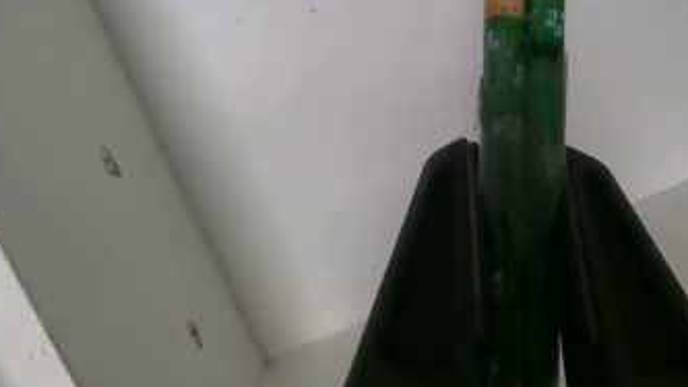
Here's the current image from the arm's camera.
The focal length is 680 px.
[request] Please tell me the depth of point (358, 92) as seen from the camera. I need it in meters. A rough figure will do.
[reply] about 0.26 meters
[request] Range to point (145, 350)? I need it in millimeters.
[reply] about 204 millimeters
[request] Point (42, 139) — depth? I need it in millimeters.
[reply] about 201 millimeters
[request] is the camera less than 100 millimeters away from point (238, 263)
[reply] nope
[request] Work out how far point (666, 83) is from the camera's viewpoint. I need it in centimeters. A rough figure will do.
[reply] about 25 centimeters
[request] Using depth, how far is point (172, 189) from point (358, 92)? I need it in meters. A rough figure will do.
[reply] about 0.08 meters
